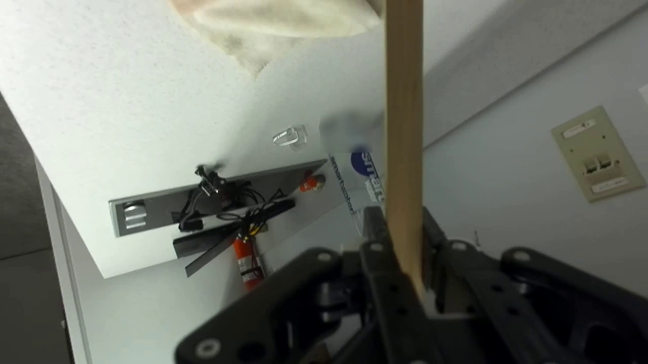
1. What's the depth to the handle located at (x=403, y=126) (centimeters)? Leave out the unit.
13.4
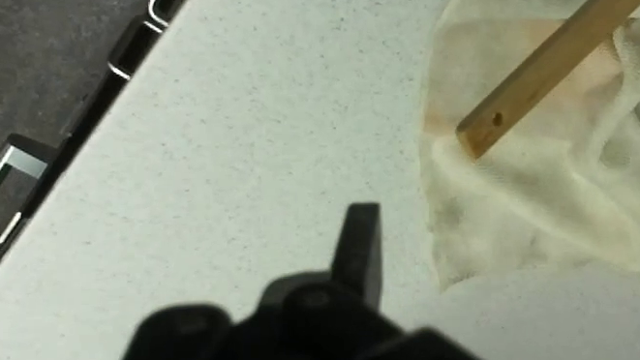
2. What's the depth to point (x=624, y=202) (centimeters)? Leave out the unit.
42.0
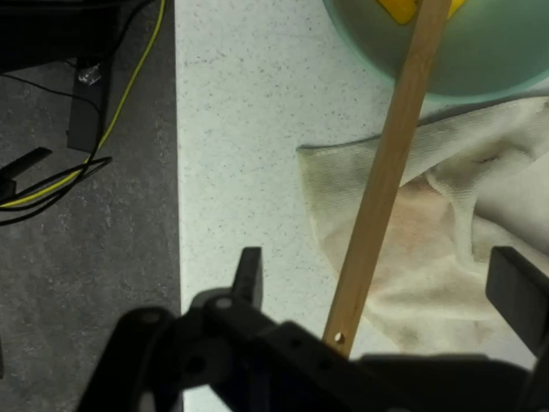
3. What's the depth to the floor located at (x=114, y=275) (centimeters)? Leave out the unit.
136.7
